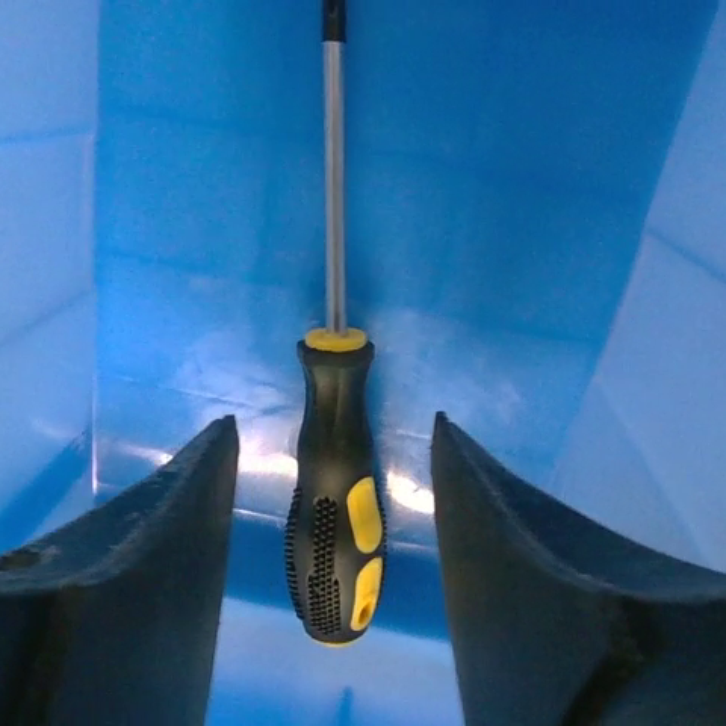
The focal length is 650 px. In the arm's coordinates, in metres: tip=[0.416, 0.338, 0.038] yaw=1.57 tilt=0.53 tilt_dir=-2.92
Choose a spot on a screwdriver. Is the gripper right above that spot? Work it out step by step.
Screwdriver: pixel (336, 484)
Spot straight below the gripper: (336, 429)
Offset right in the image ≈ 0.000 m
Offset up in the image ≈ -0.012 m
Image right, in the arm's axes = (cos(yaw), sin(yaw)) = (cos(1.57), sin(1.57)) = (0.001, 1.000)
Image up, in the arm's axes = (-sin(yaw), cos(yaw)) = (-1.000, 0.001)
Move = offset right · image right + offset up · image up = 0.000 · (0.001, 1.000) + (-0.012) · (-1.000, 0.001) = (0.012, 0.000) m
Target = tip + move = (0.416, 0.338) + (0.012, 0.000) = (0.428, 0.338) m
Length of the move = √(0.012² + 0.000²) = 0.012 m
Lined up (within 0.02 m)? 0.012 < 0.02, so yes
